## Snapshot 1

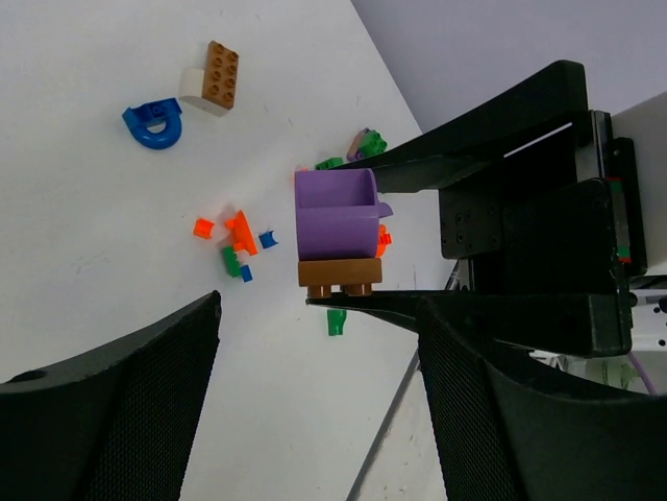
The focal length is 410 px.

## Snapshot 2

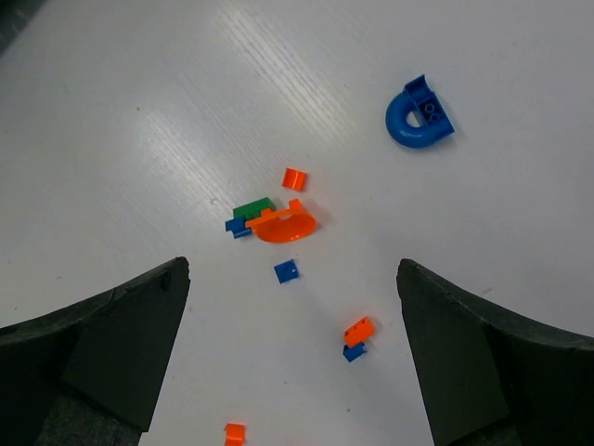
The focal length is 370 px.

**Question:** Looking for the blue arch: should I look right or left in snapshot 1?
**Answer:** left

